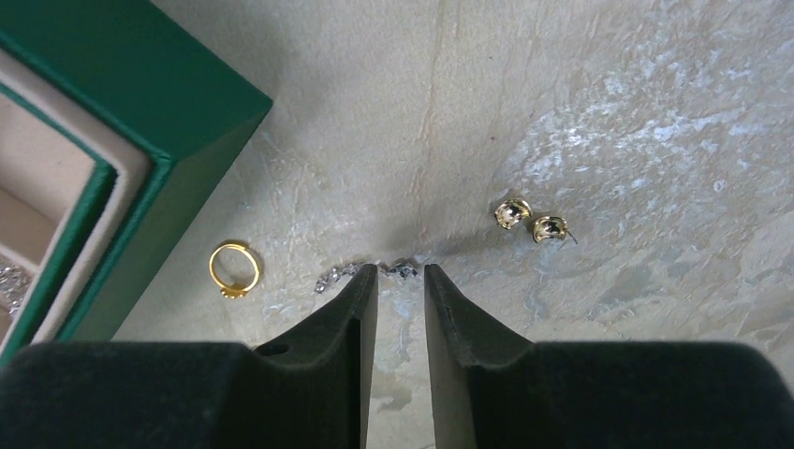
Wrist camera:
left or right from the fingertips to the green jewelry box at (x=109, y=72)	Left
